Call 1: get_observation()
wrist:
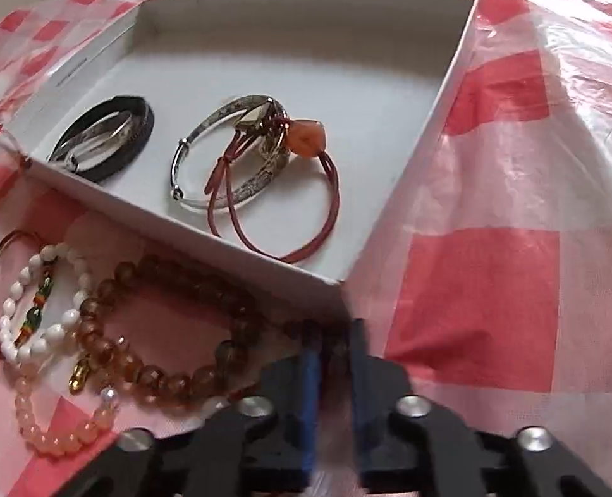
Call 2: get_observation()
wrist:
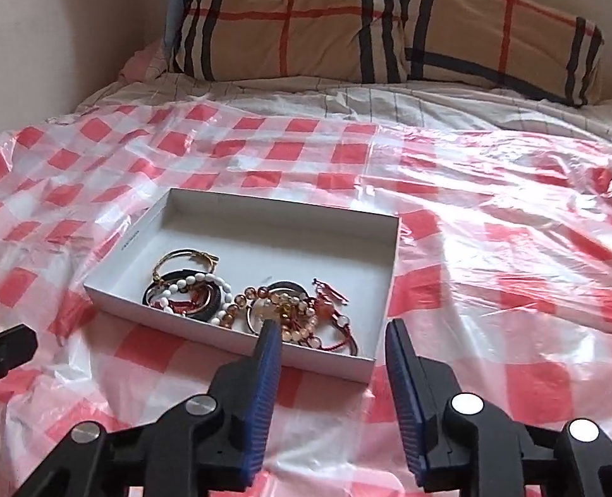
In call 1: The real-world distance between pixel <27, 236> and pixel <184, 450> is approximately 0.190 m.
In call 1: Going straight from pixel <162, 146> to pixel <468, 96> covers 0.164 m.
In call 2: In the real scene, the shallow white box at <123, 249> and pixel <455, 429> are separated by 0.412 m, point to point.
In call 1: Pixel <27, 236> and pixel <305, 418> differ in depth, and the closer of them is pixel <305, 418>.
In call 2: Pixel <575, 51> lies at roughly 0.766 m from the camera.
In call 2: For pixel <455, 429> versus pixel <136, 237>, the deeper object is pixel <136, 237>.
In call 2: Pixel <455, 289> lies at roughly 0.338 m from the camera.
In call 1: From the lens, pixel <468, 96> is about 0.167 m away.
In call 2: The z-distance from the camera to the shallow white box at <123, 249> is 0.407 m.
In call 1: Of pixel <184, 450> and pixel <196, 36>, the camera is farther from pixel <196, 36>.
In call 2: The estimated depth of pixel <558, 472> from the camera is 0.059 m.
